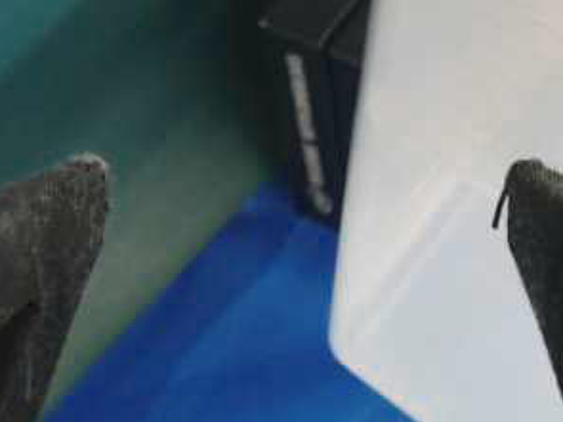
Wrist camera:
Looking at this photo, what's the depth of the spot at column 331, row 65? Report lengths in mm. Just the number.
275

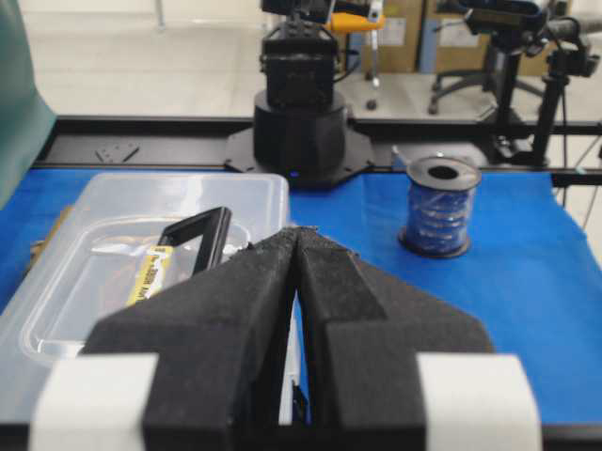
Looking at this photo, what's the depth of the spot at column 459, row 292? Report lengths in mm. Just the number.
130

